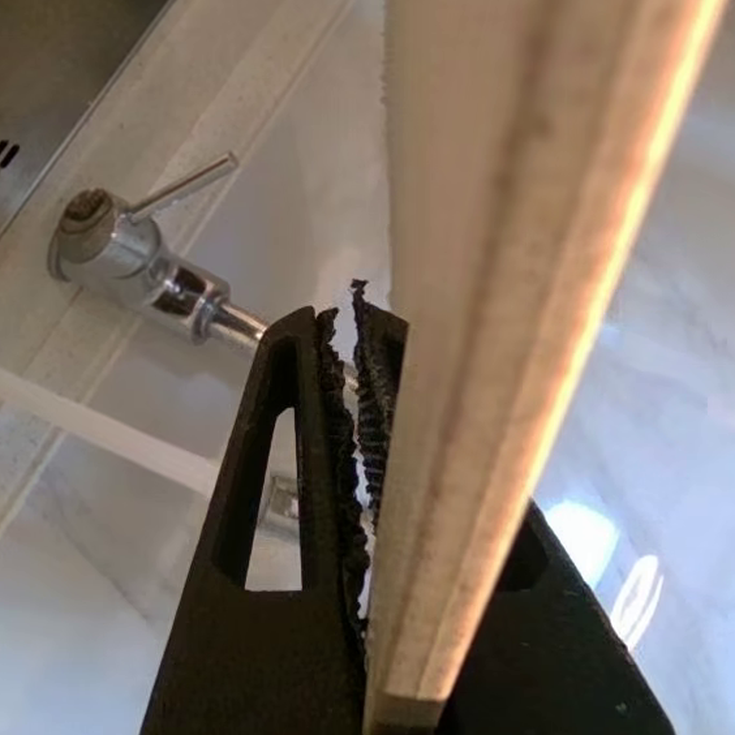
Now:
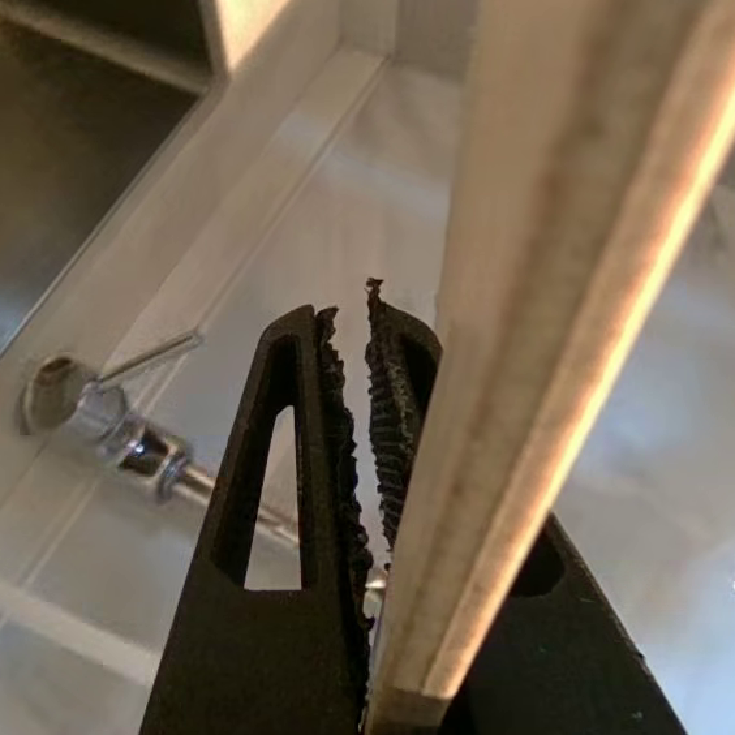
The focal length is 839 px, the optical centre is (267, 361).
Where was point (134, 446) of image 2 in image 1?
[170, 284]
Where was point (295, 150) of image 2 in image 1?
out of view
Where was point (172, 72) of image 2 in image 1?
out of view
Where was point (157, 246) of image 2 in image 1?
[186, 85]
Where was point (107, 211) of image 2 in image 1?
[134, 43]
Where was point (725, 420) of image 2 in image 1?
out of view
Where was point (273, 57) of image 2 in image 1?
out of view
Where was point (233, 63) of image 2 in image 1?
out of view
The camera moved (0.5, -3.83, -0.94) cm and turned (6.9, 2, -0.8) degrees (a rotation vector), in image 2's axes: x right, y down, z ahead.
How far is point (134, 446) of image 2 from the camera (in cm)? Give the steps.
Same point in image 1: (170, 284)
Lens distortion: small
Corrected for the turn = (170, 284) rotated by (-6.9, -2, 0.8) degrees = (141, 384)
Disparity in y = 384 − 446 = -62 px
Pixels from centre = 384 − 361 = 23 px
Depth = (focal length × move down − pixels from centre × move ahead) / disparity = (839 × (-3.83) − 23 × (-0.94)) / (-62) = (-3213.37 − (-21.62)) / (-62) = -3191.75 / (-62) = 51.5 cm
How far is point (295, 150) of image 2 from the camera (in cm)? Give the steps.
Same point in image 1: out of view, so can't triangulate
Depth ≈ 69.3 cm
